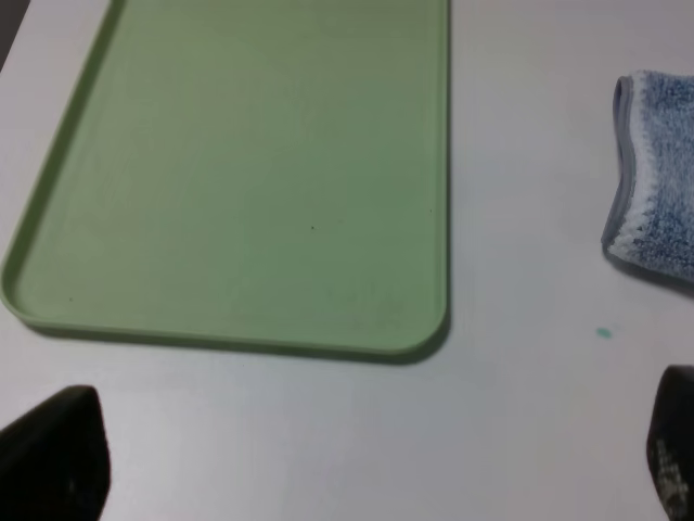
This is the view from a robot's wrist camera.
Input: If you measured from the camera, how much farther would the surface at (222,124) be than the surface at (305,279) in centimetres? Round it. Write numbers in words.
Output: Six centimetres.
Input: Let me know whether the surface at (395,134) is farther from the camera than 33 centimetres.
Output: Yes.
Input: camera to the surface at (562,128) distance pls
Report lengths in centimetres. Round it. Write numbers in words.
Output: Forty-seven centimetres.
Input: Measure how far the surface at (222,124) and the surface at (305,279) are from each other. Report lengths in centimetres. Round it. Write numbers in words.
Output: Fourteen centimetres.
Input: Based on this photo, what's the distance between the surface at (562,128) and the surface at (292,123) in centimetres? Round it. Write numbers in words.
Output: Nineteen centimetres.
